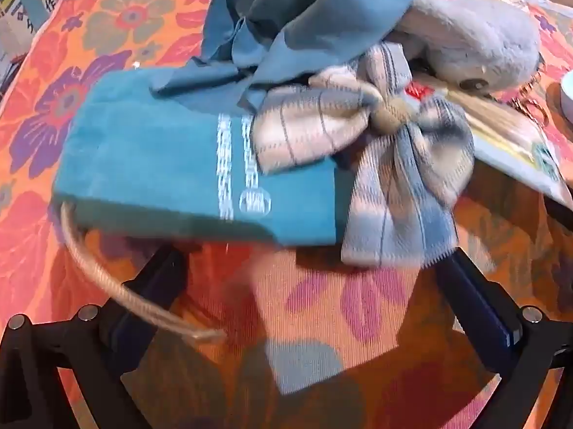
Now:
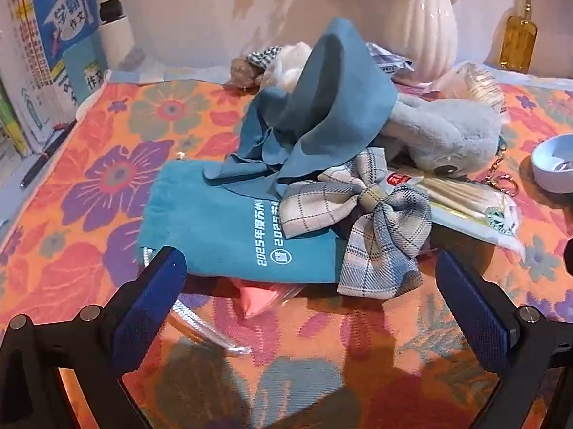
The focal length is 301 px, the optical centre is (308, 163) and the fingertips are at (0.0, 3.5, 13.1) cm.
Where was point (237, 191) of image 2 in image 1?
[194, 105]
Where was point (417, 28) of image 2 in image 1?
out of view
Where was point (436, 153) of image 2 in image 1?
[469, 60]
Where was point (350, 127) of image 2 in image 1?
[359, 9]
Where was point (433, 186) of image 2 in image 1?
[463, 104]
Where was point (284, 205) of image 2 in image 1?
[259, 123]
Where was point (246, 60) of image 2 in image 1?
out of view
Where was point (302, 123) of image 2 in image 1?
[286, 8]
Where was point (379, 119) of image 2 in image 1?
[399, 4]
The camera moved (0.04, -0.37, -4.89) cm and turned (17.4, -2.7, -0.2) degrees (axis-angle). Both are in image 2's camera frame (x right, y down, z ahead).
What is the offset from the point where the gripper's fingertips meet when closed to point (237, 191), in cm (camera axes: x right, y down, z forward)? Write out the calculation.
Same point in image 1: (194, 105)
Lens distortion: too large to triangulate
Depth ≈ 16.4 cm
Right of the camera ≈ -4.0 cm
Down from the camera ≈ 1.6 cm
From the fingertips = (right, down, depth) - fingertips = (-4.0, 1.6, 16.4) - (0.0, 3.5, 13.1) = (-4.0, -1.9, 3.3) cm
Between the fingers? no
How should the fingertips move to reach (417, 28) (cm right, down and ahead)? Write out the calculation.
Same point in image 1: out of view, so can't triangulate
Depth ≈ 28.4 cm
Right of the camera ≈ 11.7 cm
Down from the camera ≈ -14.4 cm
From the fingertips = (right, down, depth) - fingertips = (11.7, -14.4, 28.4) - (0.0, 3.5, 13.1) = (11.7, -17.9, 15.3) cm
Between the fingers? no
